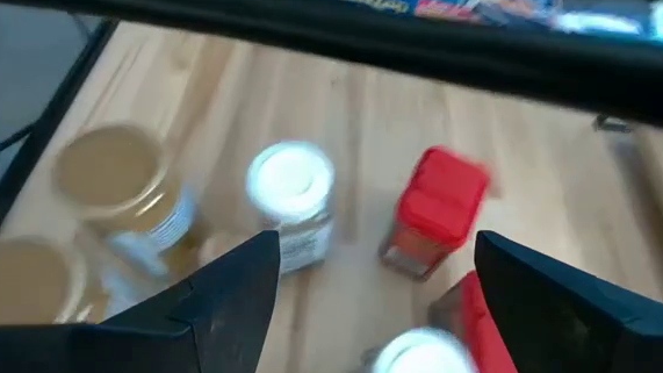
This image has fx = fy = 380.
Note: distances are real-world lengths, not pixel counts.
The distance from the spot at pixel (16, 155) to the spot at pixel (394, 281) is 0.329 m.
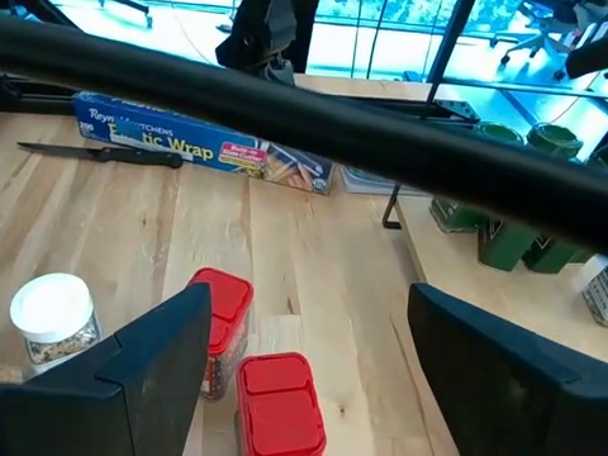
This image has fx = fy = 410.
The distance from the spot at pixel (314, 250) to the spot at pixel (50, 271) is 0.269 m.
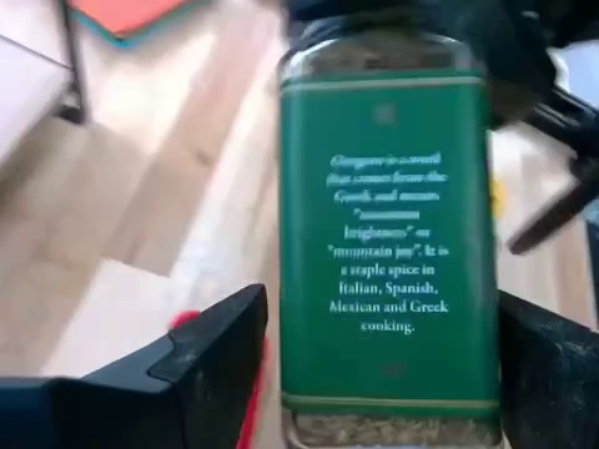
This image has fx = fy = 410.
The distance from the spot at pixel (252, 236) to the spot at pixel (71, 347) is 0.134 m.
